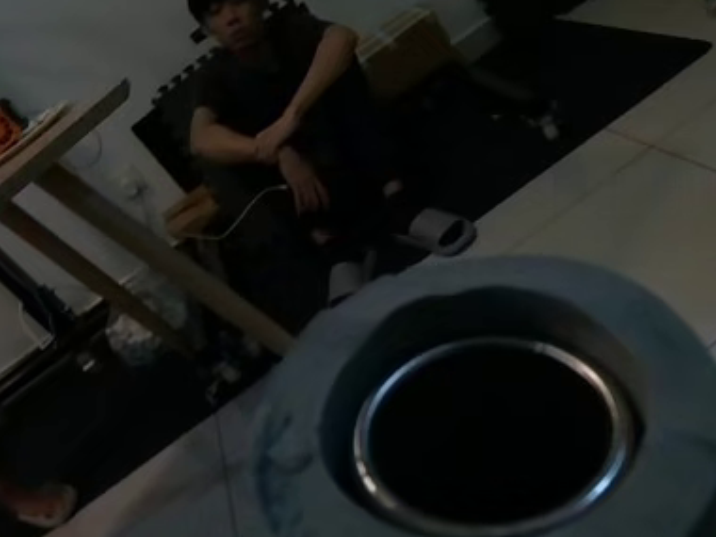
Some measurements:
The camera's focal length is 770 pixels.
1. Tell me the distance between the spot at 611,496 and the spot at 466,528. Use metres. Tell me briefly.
approx 0.015 m
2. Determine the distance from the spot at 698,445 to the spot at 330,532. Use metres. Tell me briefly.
Roughly 0.038 m in a straight line.
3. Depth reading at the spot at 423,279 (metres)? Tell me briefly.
Roughly 0.072 m.
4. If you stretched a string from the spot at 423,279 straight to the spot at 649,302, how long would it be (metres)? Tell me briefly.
About 0.022 m.
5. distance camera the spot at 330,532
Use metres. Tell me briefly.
The camera is 0.075 m from the spot at 330,532.
